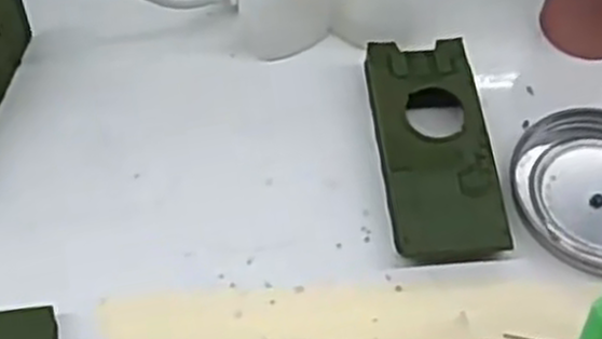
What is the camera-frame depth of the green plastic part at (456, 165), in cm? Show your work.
Edges: (418, 50), (457, 263)
Real size across the line of sight ≈ 9.4 cm
Size in pixels = √((457 - 418)² + (263 - 50)²) = 217 px
Focal length ≈ 860 px
Distance = focal length × real size / size in pixels = 860 × 9.4 / 217 = 37.3 cm
